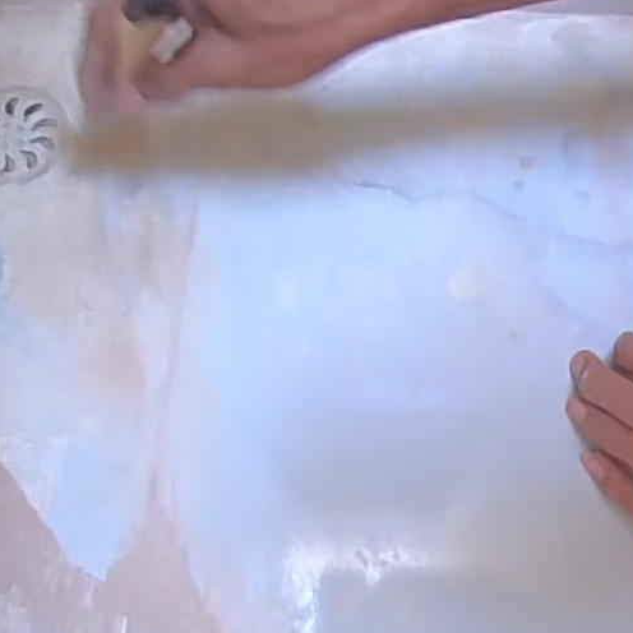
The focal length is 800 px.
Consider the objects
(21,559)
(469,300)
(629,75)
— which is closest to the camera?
(21,559)

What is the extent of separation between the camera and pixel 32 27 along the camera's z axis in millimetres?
559

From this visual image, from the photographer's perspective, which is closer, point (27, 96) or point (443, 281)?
point (443, 281)

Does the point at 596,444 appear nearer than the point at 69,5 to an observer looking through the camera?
Yes

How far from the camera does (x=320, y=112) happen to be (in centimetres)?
50.8

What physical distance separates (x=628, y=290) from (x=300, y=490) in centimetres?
22.2

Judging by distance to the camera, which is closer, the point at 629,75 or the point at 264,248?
the point at 264,248

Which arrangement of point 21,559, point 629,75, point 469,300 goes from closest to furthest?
point 21,559 < point 469,300 < point 629,75

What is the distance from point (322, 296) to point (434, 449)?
0.358ft

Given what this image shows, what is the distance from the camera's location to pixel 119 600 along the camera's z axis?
40.5 cm

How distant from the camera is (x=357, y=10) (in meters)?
0.36

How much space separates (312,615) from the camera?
1.312ft

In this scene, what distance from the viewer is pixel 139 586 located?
407 millimetres

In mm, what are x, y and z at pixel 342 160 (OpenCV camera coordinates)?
(17, -99, 507)

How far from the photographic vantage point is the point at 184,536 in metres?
0.42

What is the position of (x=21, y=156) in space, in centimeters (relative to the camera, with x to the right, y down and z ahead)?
(-19.0, -10.3, 51.8)

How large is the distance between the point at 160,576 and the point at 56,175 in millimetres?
254

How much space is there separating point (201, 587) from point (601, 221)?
1.031ft

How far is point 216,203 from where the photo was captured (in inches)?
19.40

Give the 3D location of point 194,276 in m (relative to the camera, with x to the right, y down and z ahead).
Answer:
(-0.072, -0.024, 0.473)

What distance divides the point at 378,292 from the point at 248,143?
128mm

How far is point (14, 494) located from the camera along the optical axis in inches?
16.80

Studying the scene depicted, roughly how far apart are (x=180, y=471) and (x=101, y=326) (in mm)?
100
